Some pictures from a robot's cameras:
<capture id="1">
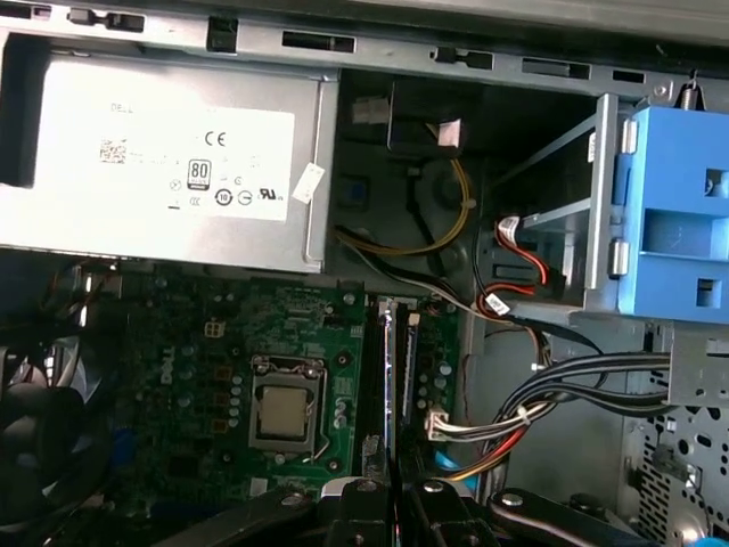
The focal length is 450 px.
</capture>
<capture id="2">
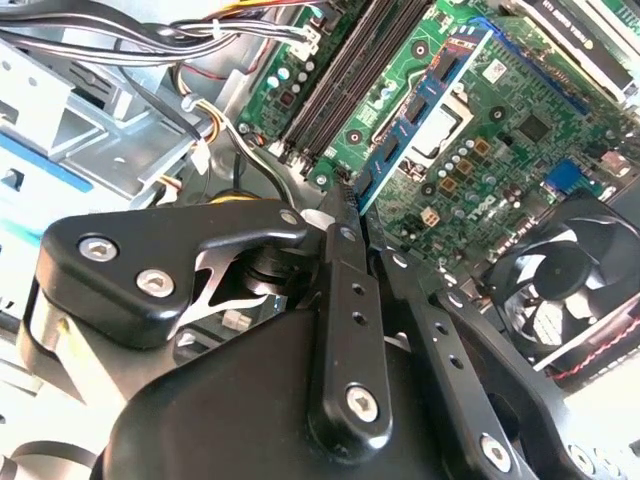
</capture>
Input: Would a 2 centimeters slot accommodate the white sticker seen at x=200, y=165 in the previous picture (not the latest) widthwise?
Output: no
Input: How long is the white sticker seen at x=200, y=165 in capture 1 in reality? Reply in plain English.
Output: Looks like 7.9 centimeters.
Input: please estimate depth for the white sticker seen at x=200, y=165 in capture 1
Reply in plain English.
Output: 17.7 centimeters from the camera.
